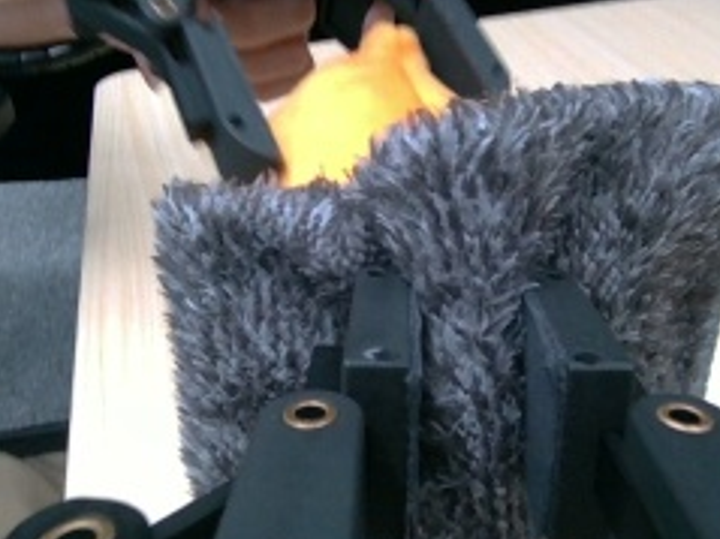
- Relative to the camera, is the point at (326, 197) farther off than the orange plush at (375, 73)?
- No.
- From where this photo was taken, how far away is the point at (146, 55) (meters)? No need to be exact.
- I'd estimate 0.16 m.
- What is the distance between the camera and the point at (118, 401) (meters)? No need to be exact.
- It's roughly 0.26 m from the lens.
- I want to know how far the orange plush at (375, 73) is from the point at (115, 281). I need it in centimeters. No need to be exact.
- I get 24 cm.
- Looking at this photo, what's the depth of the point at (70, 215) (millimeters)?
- Close to 1527 mm.
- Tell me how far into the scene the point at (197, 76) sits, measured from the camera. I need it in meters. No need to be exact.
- Around 0.15 m.
